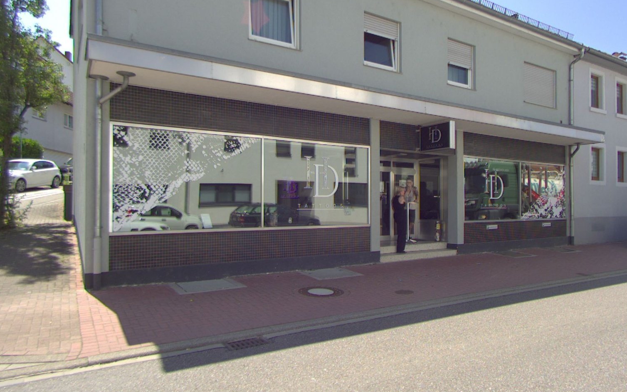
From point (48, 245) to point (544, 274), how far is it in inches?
417

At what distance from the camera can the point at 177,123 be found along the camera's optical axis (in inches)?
298

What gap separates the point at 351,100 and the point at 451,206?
4.91 m

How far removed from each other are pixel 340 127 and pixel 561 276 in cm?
566

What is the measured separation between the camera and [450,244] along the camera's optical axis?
1158 centimetres

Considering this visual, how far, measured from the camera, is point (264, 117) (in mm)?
8490

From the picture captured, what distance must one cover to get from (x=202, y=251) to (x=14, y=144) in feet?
66.9

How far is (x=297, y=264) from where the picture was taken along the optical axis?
878cm

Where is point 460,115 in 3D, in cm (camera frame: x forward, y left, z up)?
(1009, -362, 190)

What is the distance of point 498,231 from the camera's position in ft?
41.4

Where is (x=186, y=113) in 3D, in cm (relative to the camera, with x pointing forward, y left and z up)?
(760, 236, 147)

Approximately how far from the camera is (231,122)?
8.08 m

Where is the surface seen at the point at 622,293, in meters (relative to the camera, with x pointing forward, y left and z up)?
(6.90, -5.19, -1.57)

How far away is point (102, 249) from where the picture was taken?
269 inches

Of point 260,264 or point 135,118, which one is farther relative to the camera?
point 260,264

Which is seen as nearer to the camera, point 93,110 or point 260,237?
point 93,110

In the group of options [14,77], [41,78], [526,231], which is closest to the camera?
[14,77]

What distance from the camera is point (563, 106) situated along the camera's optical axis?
48.0 feet

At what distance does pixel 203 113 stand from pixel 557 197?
12.9 meters

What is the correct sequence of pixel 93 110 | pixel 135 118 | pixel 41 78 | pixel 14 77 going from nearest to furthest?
1. pixel 93 110
2. pixel 135 118
3. pixel 14 77
4. pixel 41 78

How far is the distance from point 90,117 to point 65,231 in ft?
15.8

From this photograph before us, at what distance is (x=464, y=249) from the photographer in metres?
11.7

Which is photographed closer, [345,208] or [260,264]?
[260,264]
